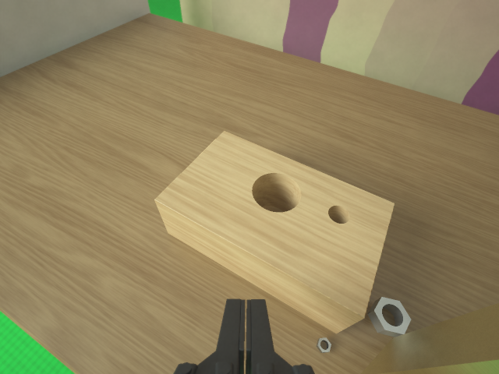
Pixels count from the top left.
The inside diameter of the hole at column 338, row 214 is 18 mm.
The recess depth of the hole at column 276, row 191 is 55 mm.
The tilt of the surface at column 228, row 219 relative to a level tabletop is 0°.
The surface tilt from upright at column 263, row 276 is 0°.
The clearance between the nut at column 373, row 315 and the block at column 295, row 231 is 19 mm.
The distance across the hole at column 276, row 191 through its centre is 43 mm.
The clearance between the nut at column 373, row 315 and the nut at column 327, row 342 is 43 mm.
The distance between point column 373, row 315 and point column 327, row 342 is 45 mm.
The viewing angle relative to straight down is 38°.
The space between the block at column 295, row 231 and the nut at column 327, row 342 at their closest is 8 mm.
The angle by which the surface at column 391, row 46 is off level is 90°.
